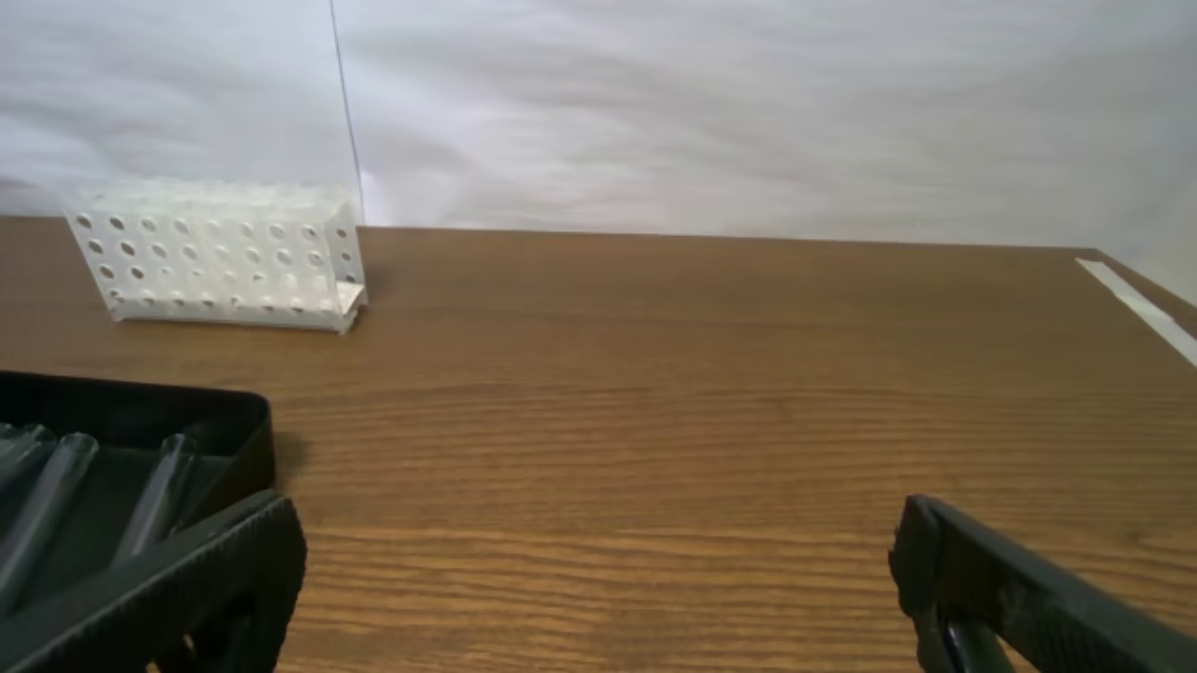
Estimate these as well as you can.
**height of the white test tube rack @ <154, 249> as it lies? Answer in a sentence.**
As it sits, the white test tube rack @ <154, 249> is 9.4 centimeters tall.

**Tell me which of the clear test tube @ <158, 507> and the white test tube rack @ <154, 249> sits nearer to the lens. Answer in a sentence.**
Of the clear test tube @ <158, 507> and the white test tube rack @ <154, 249>, the lower depth value goes to the clear test tube.

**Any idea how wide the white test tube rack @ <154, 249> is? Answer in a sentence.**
A gripper closing on the white test tube rack @ <154, 249> needs an opening of about 10.3 centimeters.

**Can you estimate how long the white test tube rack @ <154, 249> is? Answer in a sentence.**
In the real world, the longest dimension of the white test tube rack @ <154, 249> is about 19.1 centimeters.

